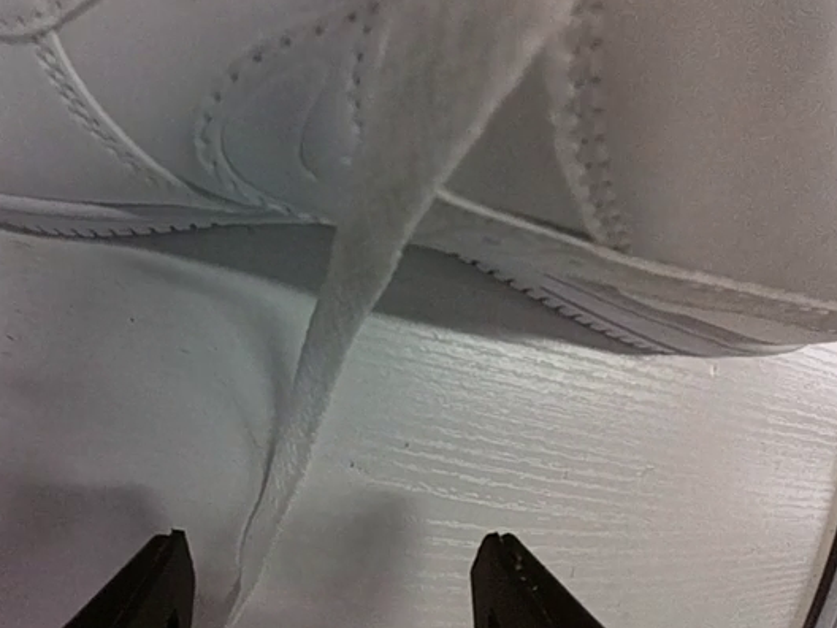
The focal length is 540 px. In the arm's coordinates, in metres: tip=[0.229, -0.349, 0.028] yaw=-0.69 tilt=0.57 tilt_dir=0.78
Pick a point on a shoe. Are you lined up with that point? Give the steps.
Shoe: at (62, 73)
Spot straight below the gripper: (334, 514)
Offset right in the image ≈ -0.041 m
Offset up in the image ≈ 0.076 m
Image right, in the arm's axes = (cos(yaw), sin(yaw)) = (cos(-0.69), sin(-0.69)) = (0.771, -0.637)
Image up, in the arm's axes = (-sin(yaw), cos(yaw)) = (0.637, 0.771)
Move = offset right × image right + offset up × image up = -0.041 × (0.771, -0.637) + 0.076 × (0.637, 0.771) = (0.017, 0.085) m
Goal = tip + move = (0.229, -0.349) + (0.017, 0.085) = (0.246, -0.264) m
Length of the move = √(0.017² + 0.085²) = 0.087 m
Lined up (within 0.02 m)? 0.087 ≥ 0.02, so no
